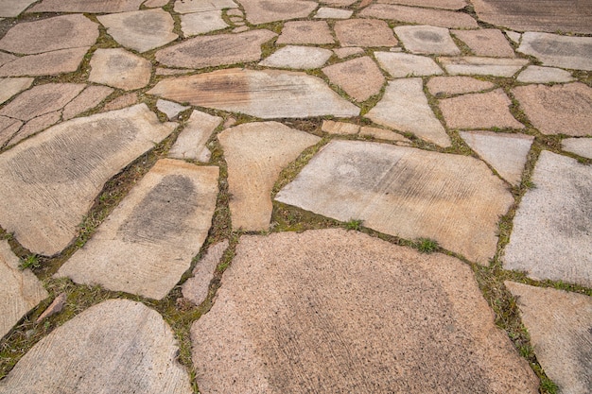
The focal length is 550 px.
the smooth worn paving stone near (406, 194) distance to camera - 1.7m
